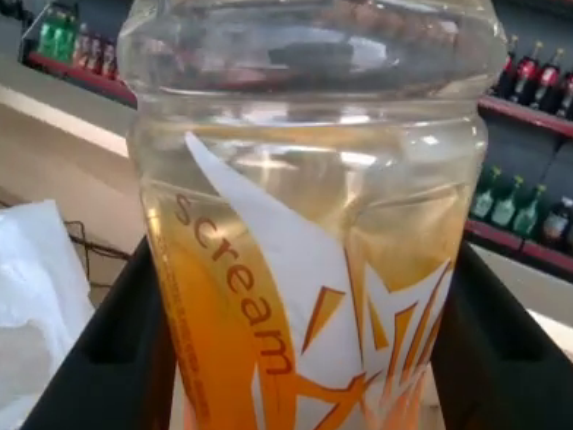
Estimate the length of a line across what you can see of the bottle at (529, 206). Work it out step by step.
True size ≈ 19.2 cm
Opposite edges: (519, 234), (539, 184)
Size in pixels = √((539 - 519)² + (234 - 184)²) = 54 px
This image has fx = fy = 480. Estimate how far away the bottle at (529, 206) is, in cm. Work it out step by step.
Depth = focal length · true size / size in pixels = 480 · 19.2 / 54 = 170.7 cm
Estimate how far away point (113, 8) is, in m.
2.256
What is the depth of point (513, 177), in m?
1.757
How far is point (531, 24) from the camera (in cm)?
178.0
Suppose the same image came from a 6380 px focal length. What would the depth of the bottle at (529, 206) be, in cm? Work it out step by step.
Depth = focal length · true size / size in pixels = 6380 · 19.2 / 54 = 2268.4 cm
